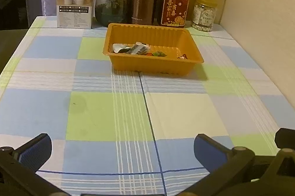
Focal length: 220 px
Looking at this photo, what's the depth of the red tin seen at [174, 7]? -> 82.1cm, roughly.
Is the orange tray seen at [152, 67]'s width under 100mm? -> Nope.
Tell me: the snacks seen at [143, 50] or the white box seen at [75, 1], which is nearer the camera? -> It looks like the snacks is nearer.
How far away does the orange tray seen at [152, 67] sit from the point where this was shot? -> Somewhere near 59.4cm.
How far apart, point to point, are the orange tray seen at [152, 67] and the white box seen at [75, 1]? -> Close to 38.2cm.
